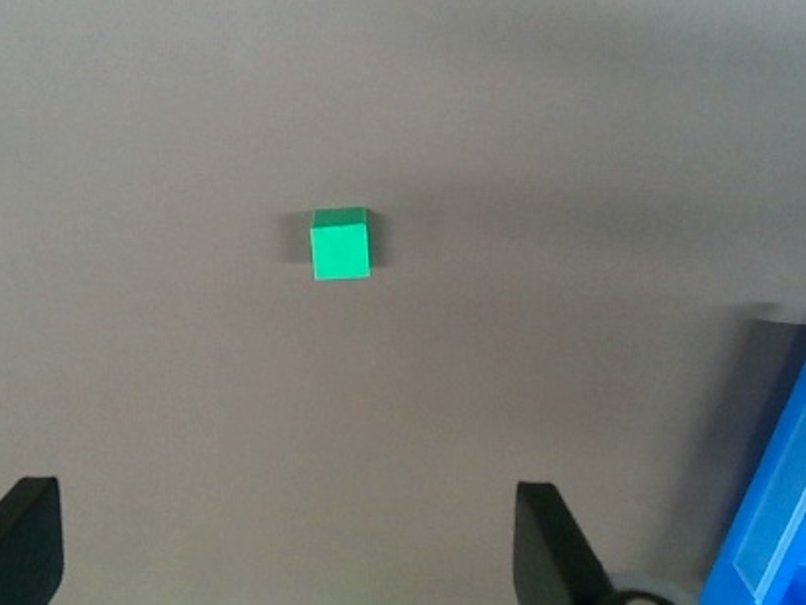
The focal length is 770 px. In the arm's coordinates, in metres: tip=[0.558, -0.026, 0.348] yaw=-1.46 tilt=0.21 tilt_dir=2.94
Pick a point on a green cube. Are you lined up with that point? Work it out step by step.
Green cube: pixel (339, 231)
Spot straight below the gripper: (355, 182)
Gap right in the image ≈ -0.009 m
Gap up in the image ≈ -0.025 m
Image right, in the arm's axes = (cos(yaw), sin(yaw)) = (cos(-1.46), sin(-1.46)) = (0.111, -0.994)
Image up, in the arm's axes = (-sin(yaw), cos(yaw)) = (0.994, 0.111)
Move = gap right · image right + gap up · image up = -0.009 · (0.111, -0.994) + (-0.025) · (0.994, 0.111) = (-0.026, 0.006) m
Target = tip + move = (0.558, -0.026) + (-0.026, 0.006) = (0.532, -0.020) m
Length of the move = √((-0.026)² + 0.006²) = 0.027 m
Lined up (within 0.02 m)? 0.027 ≥ 0.02, so no
